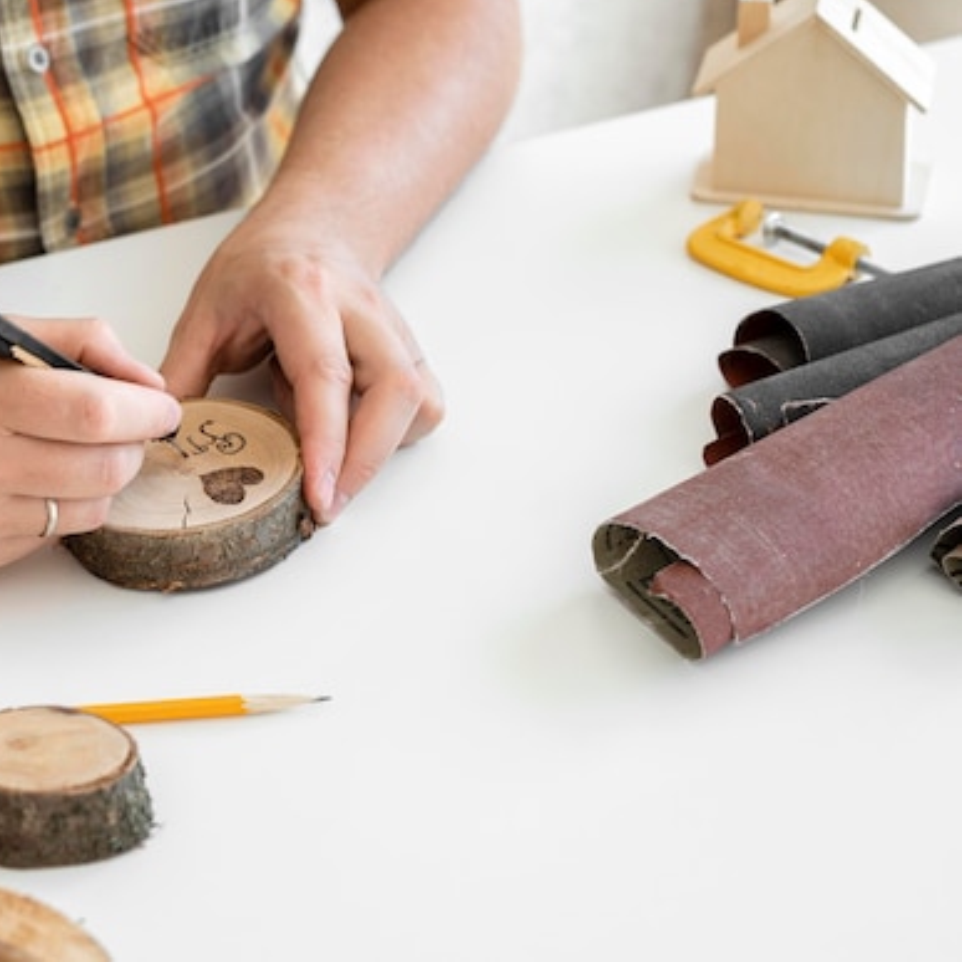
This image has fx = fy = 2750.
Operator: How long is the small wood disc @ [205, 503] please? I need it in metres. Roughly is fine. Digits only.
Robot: 0.09
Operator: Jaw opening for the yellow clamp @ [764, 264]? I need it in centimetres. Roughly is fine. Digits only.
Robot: 4
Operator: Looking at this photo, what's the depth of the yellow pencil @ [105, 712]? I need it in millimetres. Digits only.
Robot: 993
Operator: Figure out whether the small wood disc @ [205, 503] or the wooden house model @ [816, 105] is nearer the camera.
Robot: small wood disc
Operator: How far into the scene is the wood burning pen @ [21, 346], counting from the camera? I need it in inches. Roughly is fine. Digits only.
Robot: 41
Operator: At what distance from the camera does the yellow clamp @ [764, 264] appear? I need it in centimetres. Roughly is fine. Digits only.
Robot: 126
